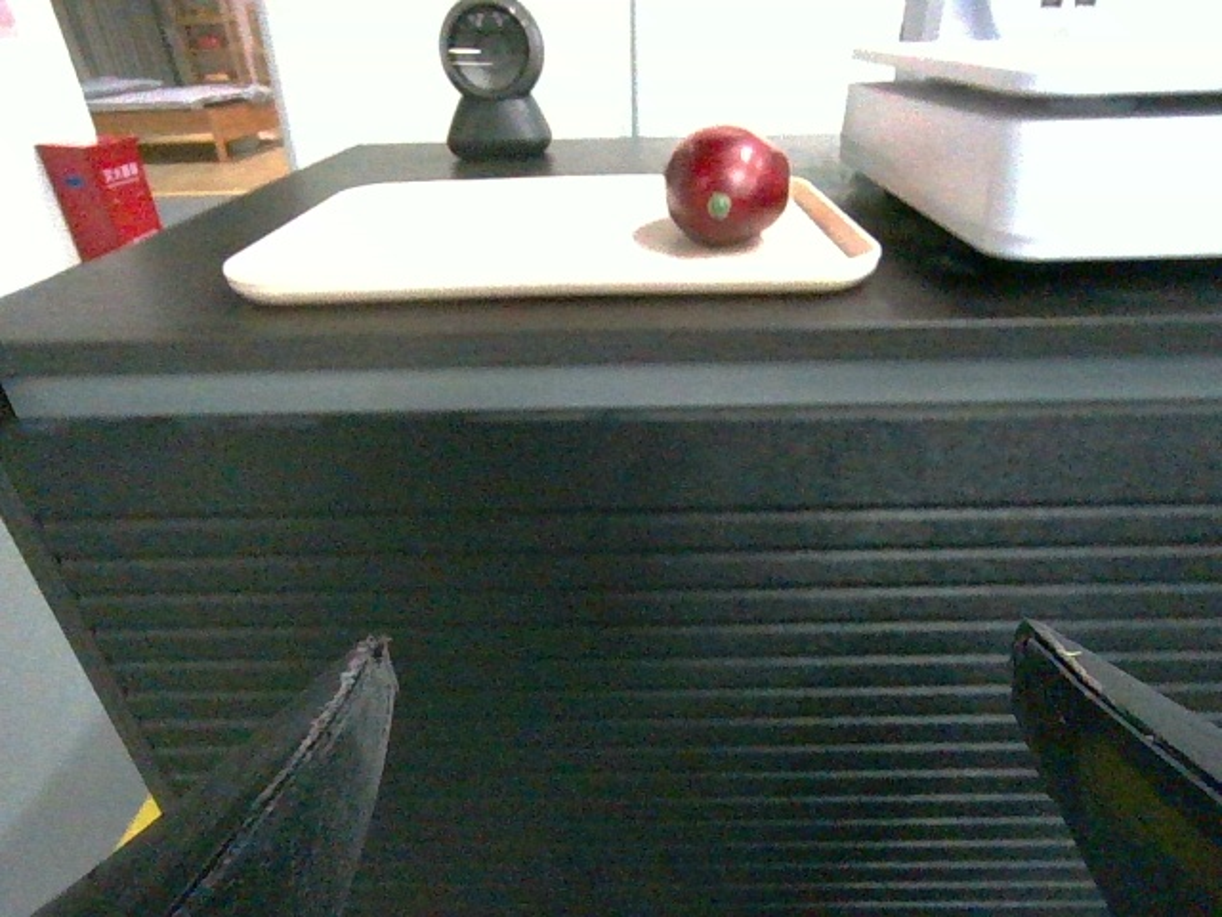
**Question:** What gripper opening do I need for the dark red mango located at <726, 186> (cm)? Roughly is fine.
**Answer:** Just about 6 centimetres.

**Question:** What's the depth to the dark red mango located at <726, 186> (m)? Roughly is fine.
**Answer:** Close to 0.37 metres.

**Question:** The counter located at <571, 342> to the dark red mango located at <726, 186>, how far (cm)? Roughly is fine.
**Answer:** It comes to 12 centimetres.

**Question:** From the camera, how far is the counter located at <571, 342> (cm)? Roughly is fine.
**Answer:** 31 centimetres, roughly.

